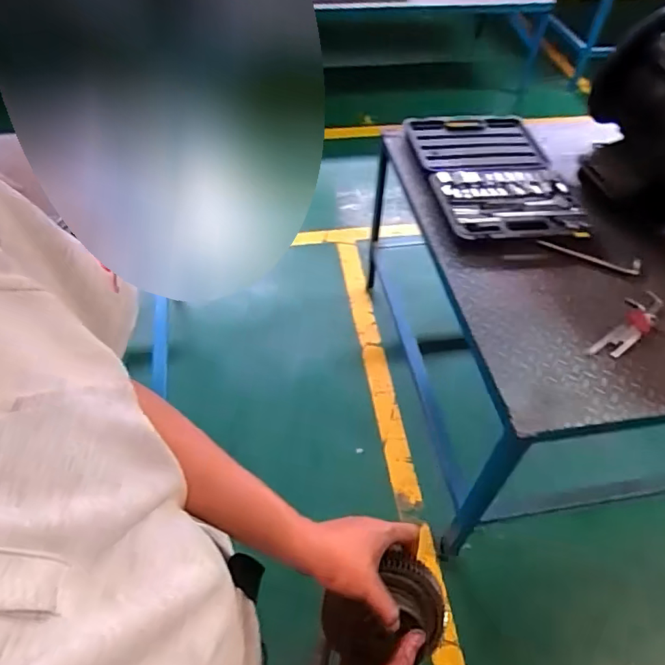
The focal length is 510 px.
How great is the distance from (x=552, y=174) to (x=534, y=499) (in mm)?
842

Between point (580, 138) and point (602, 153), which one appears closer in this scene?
point (602, 153)

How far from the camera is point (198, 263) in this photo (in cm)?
206.7

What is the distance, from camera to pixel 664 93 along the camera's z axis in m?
1.198

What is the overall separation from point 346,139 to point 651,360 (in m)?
2.092

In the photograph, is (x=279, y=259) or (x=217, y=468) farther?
(x=279, y=259)

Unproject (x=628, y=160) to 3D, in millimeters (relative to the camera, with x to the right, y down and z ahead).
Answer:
(756, -440, 1316)

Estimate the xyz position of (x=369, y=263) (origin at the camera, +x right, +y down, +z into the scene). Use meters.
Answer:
(0.143, -0.269, 1.998)

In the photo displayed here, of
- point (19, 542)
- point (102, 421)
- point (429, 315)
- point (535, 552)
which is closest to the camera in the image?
point (19, 542)

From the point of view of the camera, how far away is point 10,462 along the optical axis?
24.0cm

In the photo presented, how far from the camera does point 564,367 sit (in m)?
0.997

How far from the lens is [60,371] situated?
0.295m

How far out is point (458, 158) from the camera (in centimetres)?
145.7

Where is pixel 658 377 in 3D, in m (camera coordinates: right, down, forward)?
(0.622, 0.085, 0.984)

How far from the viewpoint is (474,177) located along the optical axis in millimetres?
1330

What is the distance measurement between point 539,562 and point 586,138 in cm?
122.4

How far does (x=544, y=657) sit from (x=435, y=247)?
103.4 cm

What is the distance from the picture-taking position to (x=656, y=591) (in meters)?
1.296

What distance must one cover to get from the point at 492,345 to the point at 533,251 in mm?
305

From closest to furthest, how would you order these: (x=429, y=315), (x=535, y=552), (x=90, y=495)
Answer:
(x=90, y=495) → (x=535, y=552) → (x=429, y=315)

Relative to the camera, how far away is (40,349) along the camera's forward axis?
0.289 metres

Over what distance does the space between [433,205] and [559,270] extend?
1.114ft

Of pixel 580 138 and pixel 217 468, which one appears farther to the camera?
pixel 580 138
